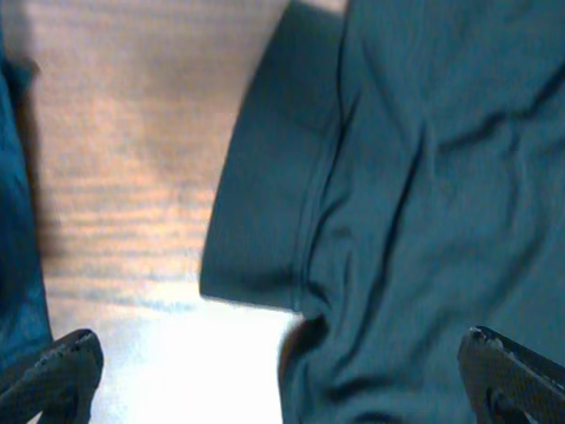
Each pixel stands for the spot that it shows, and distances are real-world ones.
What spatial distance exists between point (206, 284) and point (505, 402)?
0.652ft

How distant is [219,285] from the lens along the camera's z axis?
0.834 ft

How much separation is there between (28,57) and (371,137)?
0.764 ft

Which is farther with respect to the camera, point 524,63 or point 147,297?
point 524,63

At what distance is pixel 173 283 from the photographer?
0.823 feet

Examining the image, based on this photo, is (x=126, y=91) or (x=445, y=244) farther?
(x=445, y=244)

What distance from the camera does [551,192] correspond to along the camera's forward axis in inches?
11.34

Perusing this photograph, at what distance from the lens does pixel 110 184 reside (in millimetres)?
248

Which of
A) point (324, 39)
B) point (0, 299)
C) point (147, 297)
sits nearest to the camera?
point (0, 299)

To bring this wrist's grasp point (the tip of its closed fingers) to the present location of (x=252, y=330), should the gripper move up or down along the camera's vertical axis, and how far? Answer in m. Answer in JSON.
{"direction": "down", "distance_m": 0.046}

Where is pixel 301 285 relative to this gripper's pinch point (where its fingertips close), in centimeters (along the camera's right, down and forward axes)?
(1.4, 1.6, 16.5)

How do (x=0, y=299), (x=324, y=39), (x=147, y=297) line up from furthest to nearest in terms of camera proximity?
(x=324, y=39) → (x=147, y=297) → (x=0, y=299)

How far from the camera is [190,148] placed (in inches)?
10.04

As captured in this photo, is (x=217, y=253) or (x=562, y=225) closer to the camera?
(x=217, y=253)

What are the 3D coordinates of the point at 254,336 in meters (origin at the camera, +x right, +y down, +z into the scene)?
(-0.019, 0.083, 0.256)

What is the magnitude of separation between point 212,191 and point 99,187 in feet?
0.238

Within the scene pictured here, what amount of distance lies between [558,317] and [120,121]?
0.345 m

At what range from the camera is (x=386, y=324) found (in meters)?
0.268

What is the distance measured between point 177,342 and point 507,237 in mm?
247

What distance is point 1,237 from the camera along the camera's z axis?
0.212 meters

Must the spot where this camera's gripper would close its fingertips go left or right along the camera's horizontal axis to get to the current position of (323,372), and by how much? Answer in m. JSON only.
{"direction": "right", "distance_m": 0.029}

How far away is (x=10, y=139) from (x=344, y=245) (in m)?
0.213

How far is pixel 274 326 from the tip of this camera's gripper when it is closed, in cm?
16.9

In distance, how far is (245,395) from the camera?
254 mm

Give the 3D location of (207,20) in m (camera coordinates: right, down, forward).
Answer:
(-0.051, -0.130, 0.259)

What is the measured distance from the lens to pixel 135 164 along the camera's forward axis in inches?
9.86

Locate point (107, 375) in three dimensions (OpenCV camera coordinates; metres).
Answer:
(-0.112, 0.105, 0.243)
